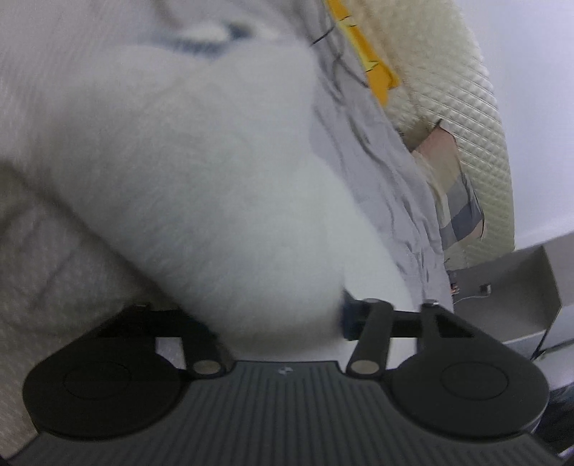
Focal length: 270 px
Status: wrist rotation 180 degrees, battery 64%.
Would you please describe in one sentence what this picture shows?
A gripper is close to a blurry, pale, soft-looking item above a patterned fabric surface, with a cushion-like object in the background.
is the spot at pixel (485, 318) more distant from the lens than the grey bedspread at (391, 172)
Yes
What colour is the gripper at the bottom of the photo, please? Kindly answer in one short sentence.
The gripper is black.
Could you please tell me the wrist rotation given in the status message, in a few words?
180 degrees
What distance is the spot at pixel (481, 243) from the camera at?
Maybe 1.288 m.
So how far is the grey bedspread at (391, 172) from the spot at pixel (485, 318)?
My estimate is 1.697 m.
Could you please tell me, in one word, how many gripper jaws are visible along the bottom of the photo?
Two
